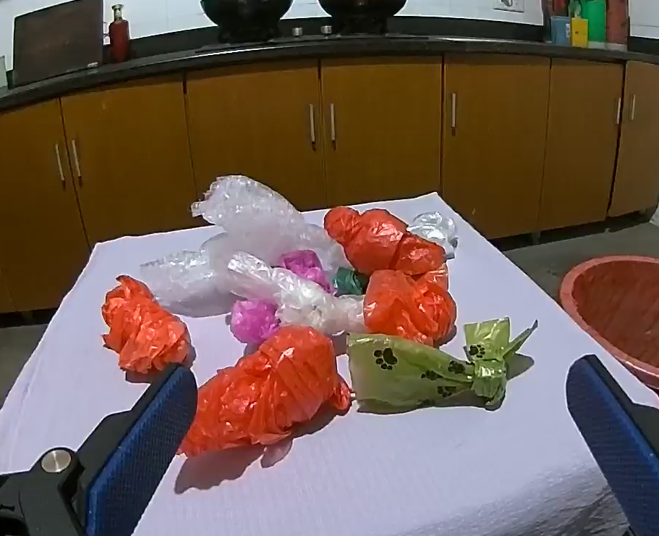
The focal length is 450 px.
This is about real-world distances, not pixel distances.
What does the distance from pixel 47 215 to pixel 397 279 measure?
1235mm

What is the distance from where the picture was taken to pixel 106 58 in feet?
4.756

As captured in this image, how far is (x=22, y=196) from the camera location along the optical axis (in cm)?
112.5

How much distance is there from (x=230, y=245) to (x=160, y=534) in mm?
293

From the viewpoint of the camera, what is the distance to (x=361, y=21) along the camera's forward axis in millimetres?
1337

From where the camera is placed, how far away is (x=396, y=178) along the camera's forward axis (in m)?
1.350

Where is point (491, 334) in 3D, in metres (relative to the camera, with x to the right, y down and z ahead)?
(0.142, 0.060, 0.373)

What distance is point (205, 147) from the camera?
3.920ft

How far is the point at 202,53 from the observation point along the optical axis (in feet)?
3.610

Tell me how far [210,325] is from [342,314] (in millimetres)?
158

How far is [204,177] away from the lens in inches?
48.52

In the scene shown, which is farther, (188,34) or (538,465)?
(188,34)

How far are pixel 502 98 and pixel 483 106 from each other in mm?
76

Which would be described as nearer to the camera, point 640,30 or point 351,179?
point 351,179

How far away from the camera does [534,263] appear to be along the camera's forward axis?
147.9 centimetres

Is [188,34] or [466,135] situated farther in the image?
[188,34]

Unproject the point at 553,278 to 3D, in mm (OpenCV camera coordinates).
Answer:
(755, 45, 1376)

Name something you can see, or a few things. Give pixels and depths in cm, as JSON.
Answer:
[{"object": "green paw-print bag", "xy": [428, 366], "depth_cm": 31.5}, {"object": "table", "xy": [312, 504], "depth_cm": 26.7}]
